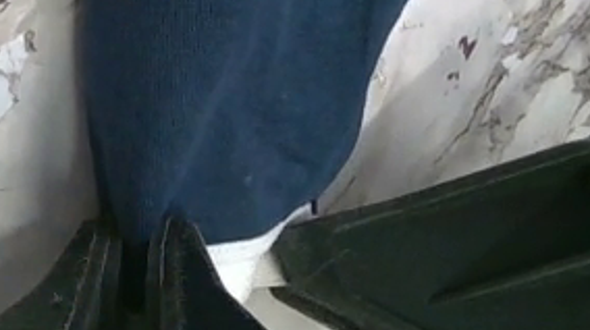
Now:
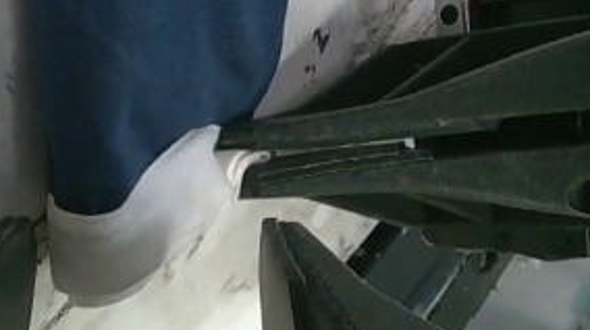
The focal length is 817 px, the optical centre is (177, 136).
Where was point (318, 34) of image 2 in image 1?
[465, 41]
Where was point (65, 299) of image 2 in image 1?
hidden
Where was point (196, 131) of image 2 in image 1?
moved
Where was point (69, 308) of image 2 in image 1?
hidden
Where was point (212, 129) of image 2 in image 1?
moved
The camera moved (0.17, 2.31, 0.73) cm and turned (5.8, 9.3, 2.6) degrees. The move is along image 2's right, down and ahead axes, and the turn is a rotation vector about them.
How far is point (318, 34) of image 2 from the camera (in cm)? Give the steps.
Same point in image 1: (465, 41)
Lens distortion: small
Corrected for the turn = (465, 41) rotated by (-5.8, -9.3, -2.6) degrees = (319, 117)
Shift in y = 117 - 34 = 83 px
Pixels from centre = 117 - 136 = -19 px
Depth = (focal length * move down - pixels from centre * move ahead) / shift = (817 * 2.31 - (-19) * 0.73) / 83 = (1887.27 - (-13.87)) / 83 = 1901.14 / 83 = 22.9 cm
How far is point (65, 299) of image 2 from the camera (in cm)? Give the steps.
Same point in image 1: hidden, so can't triangulate
Depth by eye: about 17.2 cm
